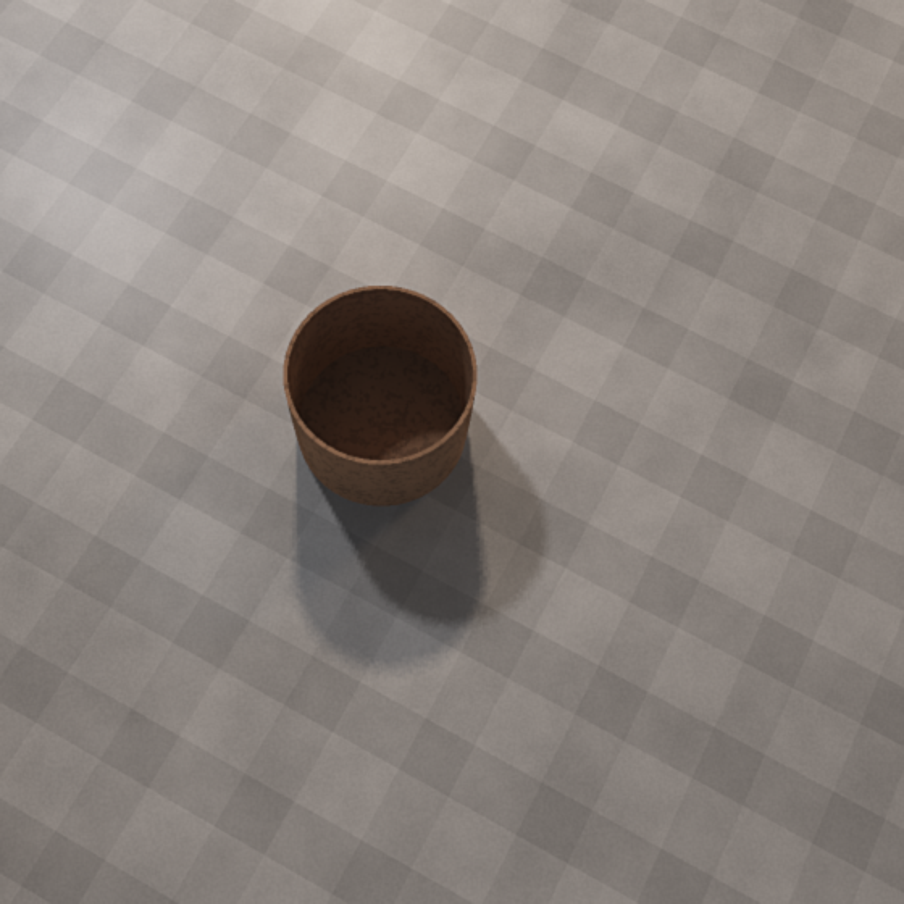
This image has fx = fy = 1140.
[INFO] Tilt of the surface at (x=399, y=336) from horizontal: 89 degrees
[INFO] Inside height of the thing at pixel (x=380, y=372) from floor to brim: 43 mm
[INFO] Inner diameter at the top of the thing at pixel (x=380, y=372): 58 mm
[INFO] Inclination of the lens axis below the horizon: 71 degrees
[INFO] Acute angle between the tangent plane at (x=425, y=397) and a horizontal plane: 0 degrees
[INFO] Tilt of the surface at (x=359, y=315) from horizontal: 90 degrees
